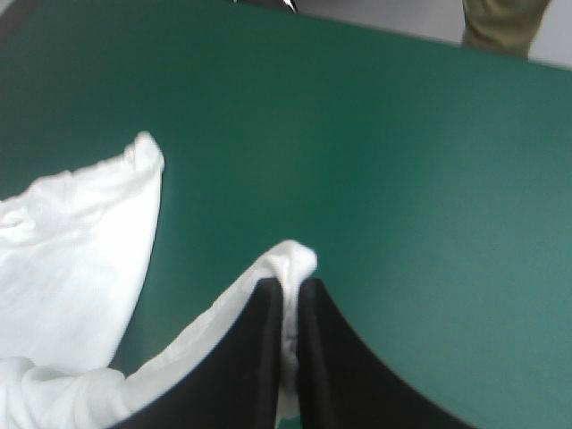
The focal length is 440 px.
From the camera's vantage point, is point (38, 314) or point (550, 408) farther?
point (38, 314)

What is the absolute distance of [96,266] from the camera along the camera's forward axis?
48.0cm

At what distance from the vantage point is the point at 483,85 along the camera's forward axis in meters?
0.467

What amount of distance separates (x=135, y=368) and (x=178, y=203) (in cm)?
17.8

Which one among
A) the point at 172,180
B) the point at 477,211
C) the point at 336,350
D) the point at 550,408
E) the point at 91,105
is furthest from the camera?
the point at 91,105

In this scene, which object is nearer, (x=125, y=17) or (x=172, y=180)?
(x=172, y=180)

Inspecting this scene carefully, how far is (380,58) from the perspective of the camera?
523 mm

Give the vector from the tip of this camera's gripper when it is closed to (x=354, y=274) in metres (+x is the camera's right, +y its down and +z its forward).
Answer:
(0.064, 0.044, 0.292)

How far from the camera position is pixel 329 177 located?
47.0cm

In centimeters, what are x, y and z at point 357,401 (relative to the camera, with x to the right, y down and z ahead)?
(1.1, 3.1, 6.6)

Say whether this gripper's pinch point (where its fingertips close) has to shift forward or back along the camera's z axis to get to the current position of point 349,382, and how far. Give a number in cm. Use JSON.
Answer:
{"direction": "back", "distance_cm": 5.0}

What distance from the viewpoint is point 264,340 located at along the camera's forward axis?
0.086 m

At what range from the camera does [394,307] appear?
39.2 centimetres

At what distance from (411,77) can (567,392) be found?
0.333 metres

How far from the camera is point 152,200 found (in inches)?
20.08

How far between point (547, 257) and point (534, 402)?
0.381ft

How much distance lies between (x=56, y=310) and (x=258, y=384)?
1.525 feet

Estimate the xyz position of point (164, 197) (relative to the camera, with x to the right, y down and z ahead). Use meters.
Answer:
(-0.141, 0.005, 0.517)

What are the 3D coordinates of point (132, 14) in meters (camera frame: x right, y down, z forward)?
(-0.241, -0.283, 0.704)

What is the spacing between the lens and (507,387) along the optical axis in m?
0.342

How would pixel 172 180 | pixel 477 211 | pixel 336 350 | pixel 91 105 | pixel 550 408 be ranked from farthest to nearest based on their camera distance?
pixel 91 105, pixel 172 180, pixel 477 211, pixel 550 408, pixel 336 350

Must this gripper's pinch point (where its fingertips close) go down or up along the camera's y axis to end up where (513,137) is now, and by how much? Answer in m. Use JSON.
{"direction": "up", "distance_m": 0.087}

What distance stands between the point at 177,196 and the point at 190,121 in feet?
0.353

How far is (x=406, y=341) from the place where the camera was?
0.376 m

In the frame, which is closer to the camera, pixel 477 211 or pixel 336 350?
pixel 336 350

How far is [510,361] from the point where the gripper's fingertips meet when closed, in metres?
0.304

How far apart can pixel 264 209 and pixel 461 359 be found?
0.763 ft
